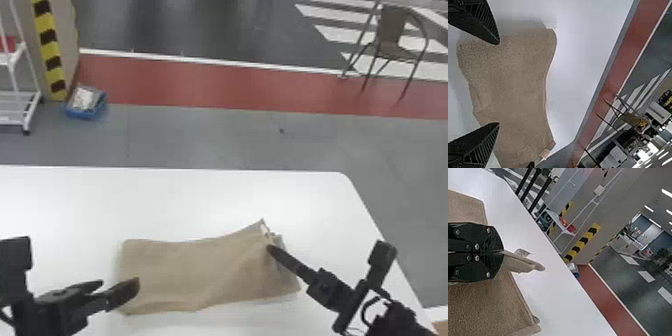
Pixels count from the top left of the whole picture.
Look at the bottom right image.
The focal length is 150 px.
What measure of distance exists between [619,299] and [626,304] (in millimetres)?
177

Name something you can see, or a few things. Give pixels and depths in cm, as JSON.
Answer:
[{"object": "towel", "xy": [477, 307], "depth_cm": 23.7}]

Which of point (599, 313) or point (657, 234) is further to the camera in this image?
point (657, 234)

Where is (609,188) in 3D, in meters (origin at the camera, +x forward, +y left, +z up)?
(2.004, -0.645, 0.832)

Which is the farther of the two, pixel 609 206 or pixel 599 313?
pixel 609 206

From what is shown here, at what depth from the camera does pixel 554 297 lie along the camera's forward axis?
38.8 cm

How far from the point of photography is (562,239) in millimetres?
2515

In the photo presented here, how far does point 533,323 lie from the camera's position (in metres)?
0.281

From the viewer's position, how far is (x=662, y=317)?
3700 mm

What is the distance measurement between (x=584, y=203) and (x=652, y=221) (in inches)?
395.03

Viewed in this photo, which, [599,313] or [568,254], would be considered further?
[568,254]

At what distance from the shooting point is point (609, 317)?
2.128 meters

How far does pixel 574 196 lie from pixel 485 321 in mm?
2496

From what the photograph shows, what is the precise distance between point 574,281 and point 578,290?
0.033 m

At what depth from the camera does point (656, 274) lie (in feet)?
28.642

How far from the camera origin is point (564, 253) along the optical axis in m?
2.494

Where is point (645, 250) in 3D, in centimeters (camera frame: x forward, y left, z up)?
(1120.2, -621.4, 13.0)

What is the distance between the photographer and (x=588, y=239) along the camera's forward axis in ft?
7.549
